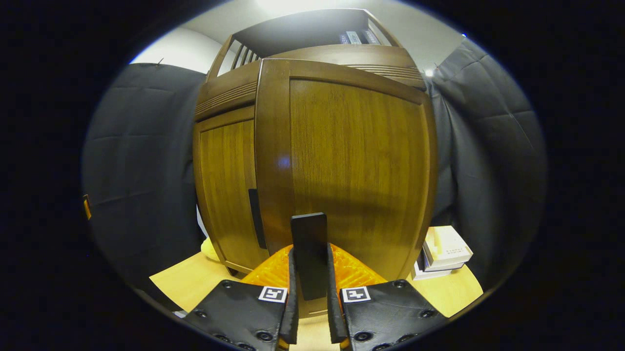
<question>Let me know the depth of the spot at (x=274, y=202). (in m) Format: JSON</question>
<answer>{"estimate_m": 0.154}</answer>
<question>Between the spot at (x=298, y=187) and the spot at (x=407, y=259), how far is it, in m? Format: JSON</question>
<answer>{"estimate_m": 0.277}</answer>
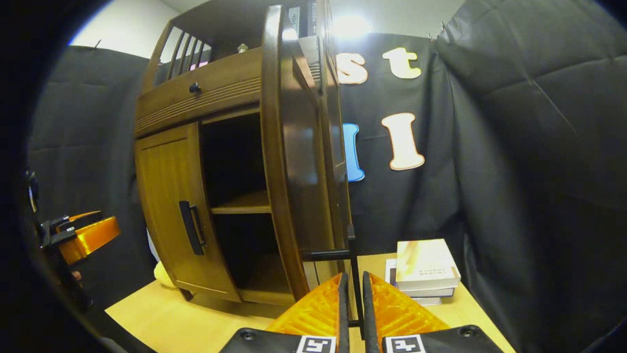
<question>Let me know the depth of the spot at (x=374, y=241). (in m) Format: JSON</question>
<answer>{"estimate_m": 1.114}</answer>
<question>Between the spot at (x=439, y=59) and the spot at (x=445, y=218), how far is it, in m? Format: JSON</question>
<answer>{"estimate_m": 1.083}</answer>
